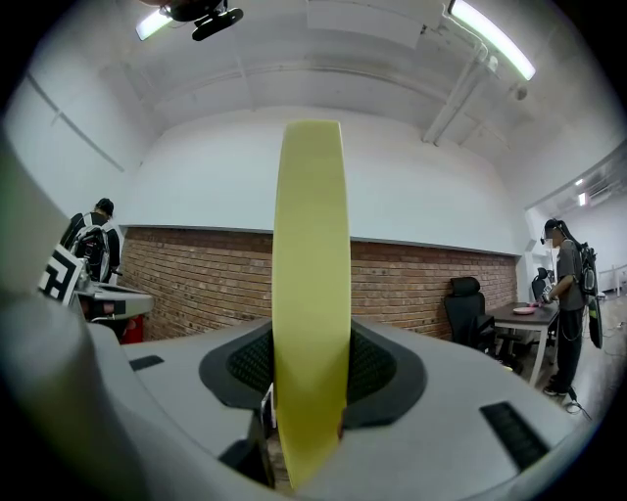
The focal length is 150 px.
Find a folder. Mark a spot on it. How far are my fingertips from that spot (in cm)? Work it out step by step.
Where the fingertips would meet: at (304, 316), depth ≈ 10.7 cm
Folder: at (312, 244), depth ≈ 9.5 cm
Forward = object depth - fingertip depth = 9.5 - 10.7 = -1.2 cm
Right of the fingertips ≈ 0.6 cm
Down from the fingertips ≈ -5.5 cm
Distance = sqrt(forward^2 + right^2 + down^2) = sqrt((-1.2)^2 + 0.6^2 + (-5.5)^2) = 5.7 cm
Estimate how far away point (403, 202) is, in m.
1.099
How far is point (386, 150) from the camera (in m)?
1.249
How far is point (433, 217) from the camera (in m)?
1.079
